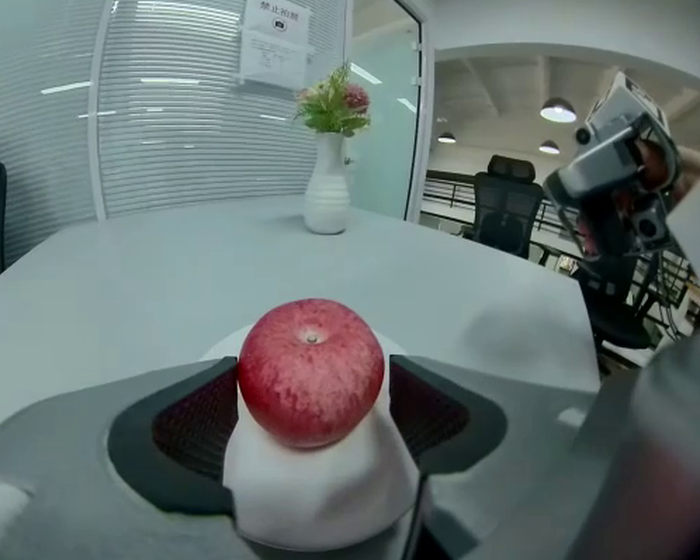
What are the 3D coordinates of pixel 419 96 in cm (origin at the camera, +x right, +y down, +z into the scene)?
(65.6, -157.2, 143.0)

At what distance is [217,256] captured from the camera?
0.287m

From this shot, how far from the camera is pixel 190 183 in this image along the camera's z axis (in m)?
0.607

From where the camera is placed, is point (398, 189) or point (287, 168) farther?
point (398, 189)

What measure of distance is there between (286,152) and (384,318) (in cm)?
92.8

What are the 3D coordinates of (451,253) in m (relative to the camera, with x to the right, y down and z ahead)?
(0.201, -0.048, 0.399)

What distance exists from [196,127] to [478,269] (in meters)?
0.963

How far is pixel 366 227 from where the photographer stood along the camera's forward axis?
1.678 ft

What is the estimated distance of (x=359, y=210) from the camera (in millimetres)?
700

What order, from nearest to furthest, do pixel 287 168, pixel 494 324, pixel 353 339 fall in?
pixel 353 339 < pixel 494 324 < pixel 287 168

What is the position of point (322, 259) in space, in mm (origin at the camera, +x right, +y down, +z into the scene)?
(-42, -31, 320)

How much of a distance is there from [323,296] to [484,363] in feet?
0.555

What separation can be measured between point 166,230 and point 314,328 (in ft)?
1.677

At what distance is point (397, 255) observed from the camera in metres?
0.364

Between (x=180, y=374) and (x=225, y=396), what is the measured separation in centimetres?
1.9

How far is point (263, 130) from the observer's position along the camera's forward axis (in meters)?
0.714

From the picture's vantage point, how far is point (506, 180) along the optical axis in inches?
49.05

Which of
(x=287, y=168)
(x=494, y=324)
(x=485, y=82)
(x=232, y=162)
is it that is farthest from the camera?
(x=485, y=82)

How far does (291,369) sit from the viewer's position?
73 mm

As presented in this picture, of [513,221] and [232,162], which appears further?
[513,221]

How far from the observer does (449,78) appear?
288.3 cm

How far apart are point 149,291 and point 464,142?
18.719ft
